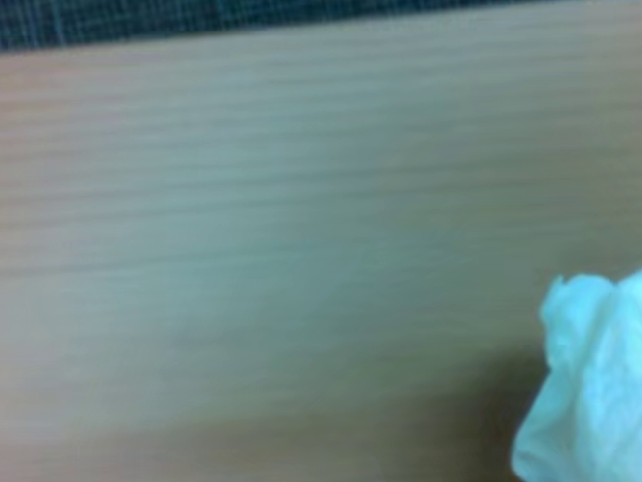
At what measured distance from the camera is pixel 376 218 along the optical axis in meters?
0.161

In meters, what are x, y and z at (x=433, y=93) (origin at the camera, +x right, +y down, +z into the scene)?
(0.019, -0.025, 0.161)

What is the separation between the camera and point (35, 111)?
0.162 meters

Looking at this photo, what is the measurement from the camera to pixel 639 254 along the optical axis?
6.32 inches

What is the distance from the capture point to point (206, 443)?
0.162m

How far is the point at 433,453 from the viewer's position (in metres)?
0.161

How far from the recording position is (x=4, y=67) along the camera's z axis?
163mm

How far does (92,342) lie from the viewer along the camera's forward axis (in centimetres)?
16.2

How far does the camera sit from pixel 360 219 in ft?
0.530

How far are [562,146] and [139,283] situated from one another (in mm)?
73

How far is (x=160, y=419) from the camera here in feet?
0.532

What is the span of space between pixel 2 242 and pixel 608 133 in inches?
3.97

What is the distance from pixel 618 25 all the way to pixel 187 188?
3.03 inches

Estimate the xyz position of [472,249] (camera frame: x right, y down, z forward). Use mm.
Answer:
(25, 1, 161)

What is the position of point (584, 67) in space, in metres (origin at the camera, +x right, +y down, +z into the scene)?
(0.044, -0.029, 0.161)

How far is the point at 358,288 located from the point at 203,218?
0.028m

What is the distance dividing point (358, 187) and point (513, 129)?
0.028 m
